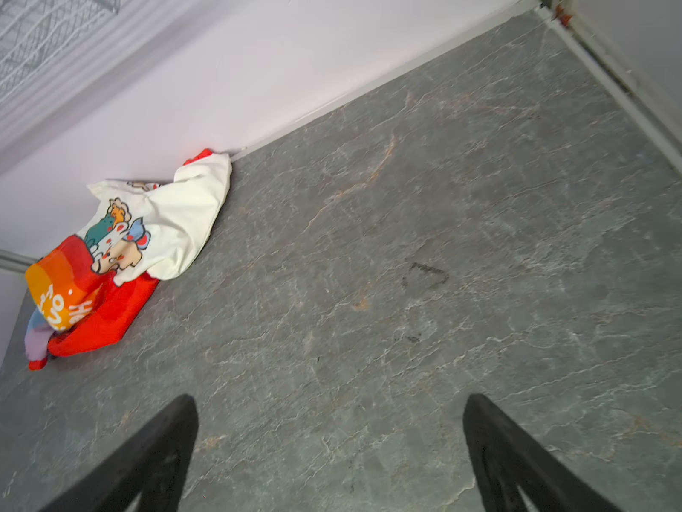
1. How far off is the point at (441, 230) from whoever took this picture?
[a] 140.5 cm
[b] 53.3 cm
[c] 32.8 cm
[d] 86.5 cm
c
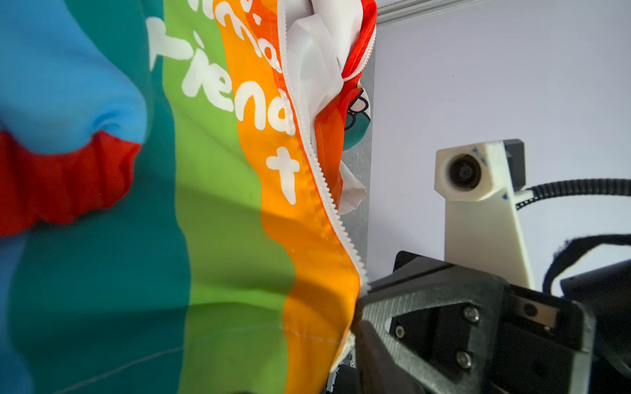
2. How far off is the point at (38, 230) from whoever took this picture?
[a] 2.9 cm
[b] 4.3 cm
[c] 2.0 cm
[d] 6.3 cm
d
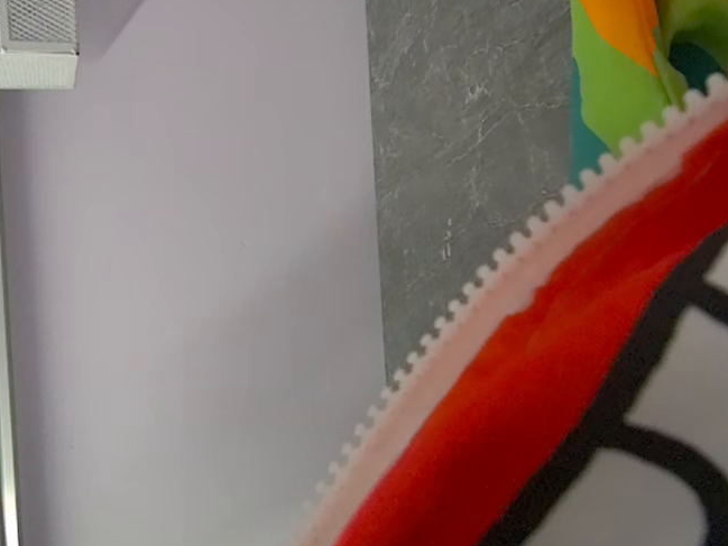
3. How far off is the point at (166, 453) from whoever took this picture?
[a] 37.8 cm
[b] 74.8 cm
b
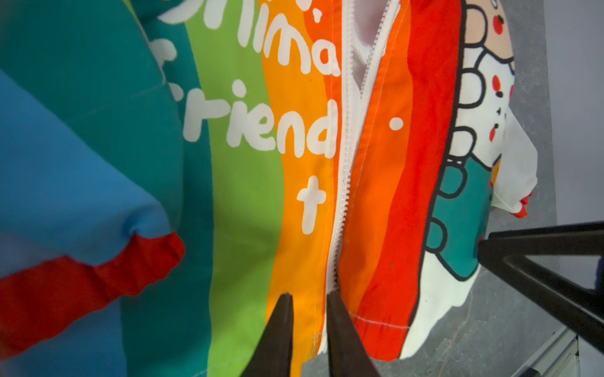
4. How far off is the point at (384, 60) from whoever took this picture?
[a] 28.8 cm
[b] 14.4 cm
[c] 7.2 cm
b
